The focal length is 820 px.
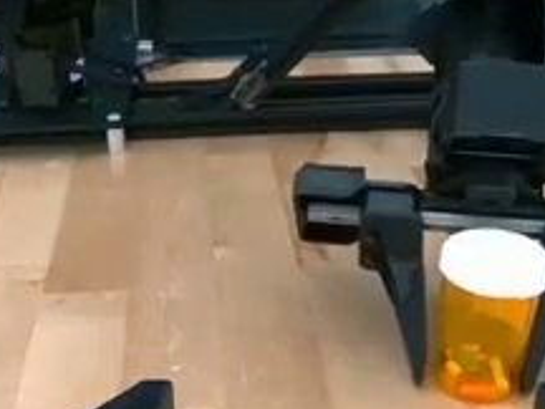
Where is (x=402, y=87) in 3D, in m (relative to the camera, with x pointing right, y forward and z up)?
(0.103, 0.667, 0.092)

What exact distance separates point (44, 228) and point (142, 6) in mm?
521

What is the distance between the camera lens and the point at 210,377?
1.225 feet

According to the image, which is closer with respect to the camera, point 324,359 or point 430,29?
point 324,359

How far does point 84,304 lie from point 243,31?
62.7cm

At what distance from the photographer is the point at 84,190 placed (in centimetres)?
54.0

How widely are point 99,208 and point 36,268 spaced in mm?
75

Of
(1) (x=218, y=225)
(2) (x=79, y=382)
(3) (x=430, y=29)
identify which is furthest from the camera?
(1) (x=218, y=225)

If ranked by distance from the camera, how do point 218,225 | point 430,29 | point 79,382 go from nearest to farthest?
point 79,382, point 430,29, point 218,225

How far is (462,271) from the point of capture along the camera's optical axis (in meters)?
0.345

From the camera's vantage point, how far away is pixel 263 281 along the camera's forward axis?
445 millimetres

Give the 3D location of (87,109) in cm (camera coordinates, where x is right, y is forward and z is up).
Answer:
(-13.7, 60.7, 6.8)

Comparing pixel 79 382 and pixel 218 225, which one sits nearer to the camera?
pixel 79 382

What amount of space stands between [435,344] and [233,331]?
99 millimetres

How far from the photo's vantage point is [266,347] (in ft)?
1.292

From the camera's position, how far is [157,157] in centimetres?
58.9

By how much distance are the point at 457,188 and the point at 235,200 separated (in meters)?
0.179

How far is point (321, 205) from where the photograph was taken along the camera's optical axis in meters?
0.407

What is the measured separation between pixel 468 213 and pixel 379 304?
73 mm

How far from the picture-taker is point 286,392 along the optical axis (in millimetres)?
365

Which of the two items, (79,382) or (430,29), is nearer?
(79,382)

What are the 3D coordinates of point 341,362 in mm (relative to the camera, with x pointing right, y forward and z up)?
(33, 385, -75)

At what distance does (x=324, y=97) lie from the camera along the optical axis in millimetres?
646
